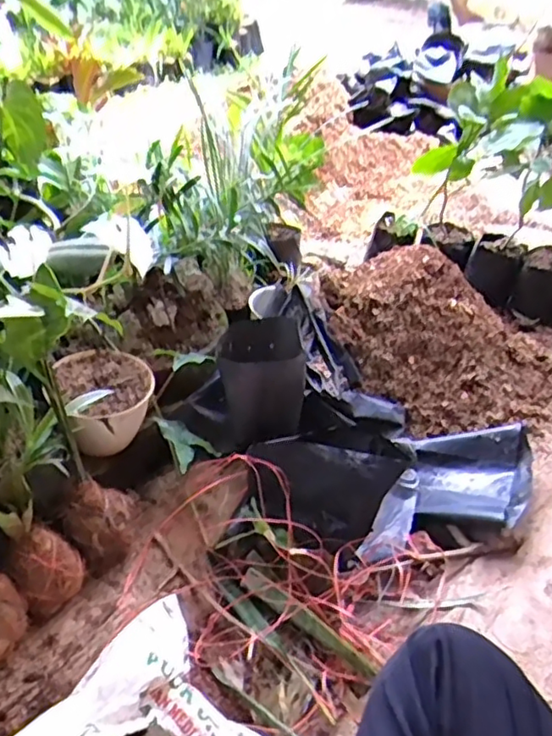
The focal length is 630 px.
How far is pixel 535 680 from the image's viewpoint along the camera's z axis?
74.1cm

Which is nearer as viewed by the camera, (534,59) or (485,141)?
(485,141)

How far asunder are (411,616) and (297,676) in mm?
177

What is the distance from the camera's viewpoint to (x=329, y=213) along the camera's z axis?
6.091 feet

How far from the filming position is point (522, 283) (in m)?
1.301

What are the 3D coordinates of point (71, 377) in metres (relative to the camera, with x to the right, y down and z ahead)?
(-0.288, 0.013, 0.880)

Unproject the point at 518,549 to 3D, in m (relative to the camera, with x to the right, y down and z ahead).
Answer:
(0.339, 0.253, 0.883)

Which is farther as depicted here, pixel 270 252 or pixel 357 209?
pixel 357 209

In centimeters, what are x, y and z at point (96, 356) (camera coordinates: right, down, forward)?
(-26.6, -1.6, 92.7)

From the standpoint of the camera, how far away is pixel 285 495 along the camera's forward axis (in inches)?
33.14

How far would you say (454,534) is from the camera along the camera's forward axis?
908 millimetres

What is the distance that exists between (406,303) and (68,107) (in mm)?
1100

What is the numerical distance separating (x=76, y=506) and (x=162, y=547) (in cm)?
14.2

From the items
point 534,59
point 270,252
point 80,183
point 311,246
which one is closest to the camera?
point 270,252

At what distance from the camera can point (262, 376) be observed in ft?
2.778

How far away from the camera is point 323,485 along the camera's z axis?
2.825ft

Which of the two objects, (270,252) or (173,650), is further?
(270,252)

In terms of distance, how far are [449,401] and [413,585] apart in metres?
0.330

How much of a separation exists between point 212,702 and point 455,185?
1083mm

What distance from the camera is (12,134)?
1357 millimetres

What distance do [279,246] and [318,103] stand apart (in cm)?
107.5

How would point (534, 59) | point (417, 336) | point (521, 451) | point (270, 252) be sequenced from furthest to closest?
point (534, 59)
point (270, 252)
point (417, 336)
point (521, 451)

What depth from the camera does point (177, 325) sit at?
1.004 m
